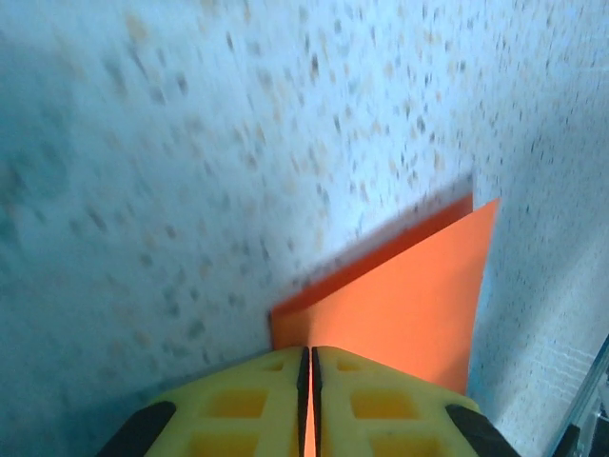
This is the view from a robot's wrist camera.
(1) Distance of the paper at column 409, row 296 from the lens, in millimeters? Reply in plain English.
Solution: From the lens, the paper at column 409, row 296 is about 122mm away.
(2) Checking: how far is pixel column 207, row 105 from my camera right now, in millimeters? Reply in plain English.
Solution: From the lens, pixel column 207, row 105 is about 65mm away.
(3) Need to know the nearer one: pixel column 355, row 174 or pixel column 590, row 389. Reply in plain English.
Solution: Pixel column 355, row 174 and pixel column 590, row 389 differ in depth, and the closer of them is pixel column 355, row 174.
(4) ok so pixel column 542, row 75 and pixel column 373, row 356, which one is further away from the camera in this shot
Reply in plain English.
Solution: Ranking pixel column 542, row 75 and pixel column 373, row 356 by depth, the farther comes out as pixel column 542, row 75.
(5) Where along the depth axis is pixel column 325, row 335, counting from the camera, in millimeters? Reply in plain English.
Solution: Pixel column 325, row 335 is at a depth of 97mm.
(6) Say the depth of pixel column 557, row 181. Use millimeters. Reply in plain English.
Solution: The camera sees pixel column 557, row 181 at a depth of 211mm.
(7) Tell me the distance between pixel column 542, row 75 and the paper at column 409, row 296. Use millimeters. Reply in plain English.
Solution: Pixel column 542, row 75 and the paper at column 409, row 296 are 124mm apart.
